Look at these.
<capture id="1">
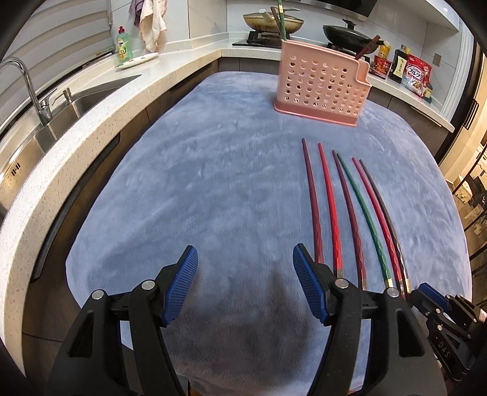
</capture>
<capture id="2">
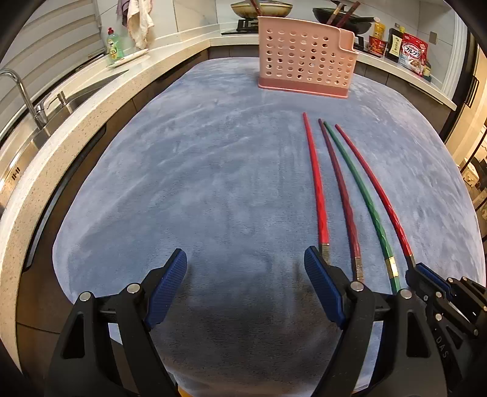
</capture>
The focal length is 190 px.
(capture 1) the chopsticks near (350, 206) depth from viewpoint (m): 0.205
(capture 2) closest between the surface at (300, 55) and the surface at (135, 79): surface at (300, 55)
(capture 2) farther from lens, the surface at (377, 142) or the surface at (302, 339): surface at (377, 142)
